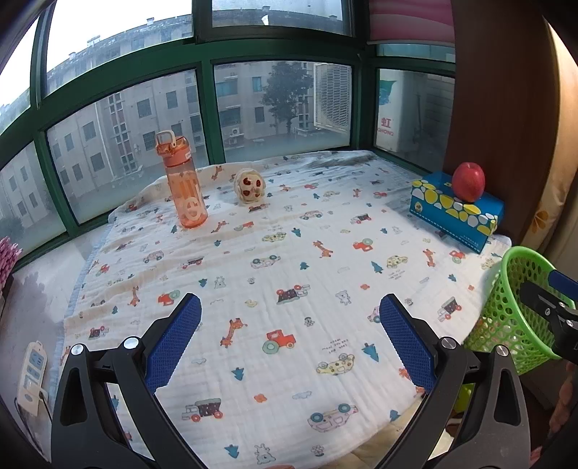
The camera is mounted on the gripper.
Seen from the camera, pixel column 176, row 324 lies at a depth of 8.2 centimeters.
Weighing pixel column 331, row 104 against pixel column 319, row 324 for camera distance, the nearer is pixel column 319, row 324.
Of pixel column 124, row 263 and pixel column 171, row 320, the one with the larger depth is pixel column 124, row 263.
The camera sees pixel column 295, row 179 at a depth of 68.9 centimeters.
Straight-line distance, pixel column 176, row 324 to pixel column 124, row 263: 46.2 centimeters.
